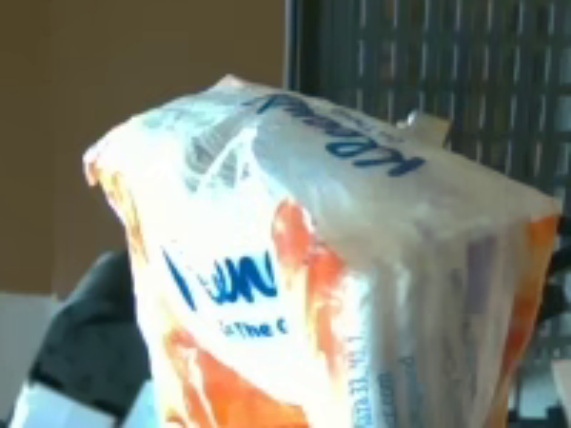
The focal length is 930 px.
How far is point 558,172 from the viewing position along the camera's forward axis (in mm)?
684

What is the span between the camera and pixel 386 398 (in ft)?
0.256

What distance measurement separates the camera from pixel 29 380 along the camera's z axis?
509 mm

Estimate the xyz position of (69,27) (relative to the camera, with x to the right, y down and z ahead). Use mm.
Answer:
(-235, -209, 1052)

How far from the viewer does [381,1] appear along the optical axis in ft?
2.096

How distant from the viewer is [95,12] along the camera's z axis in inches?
41.03

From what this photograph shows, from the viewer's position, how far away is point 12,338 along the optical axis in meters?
2.894

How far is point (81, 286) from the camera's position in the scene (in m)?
0.500

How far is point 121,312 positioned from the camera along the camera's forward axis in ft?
1.613

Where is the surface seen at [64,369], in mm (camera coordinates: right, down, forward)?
(-111, 79, 502)

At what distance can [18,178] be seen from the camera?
1.122m

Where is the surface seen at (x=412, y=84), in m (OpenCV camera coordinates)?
(0.093, -0.094, 0.660)
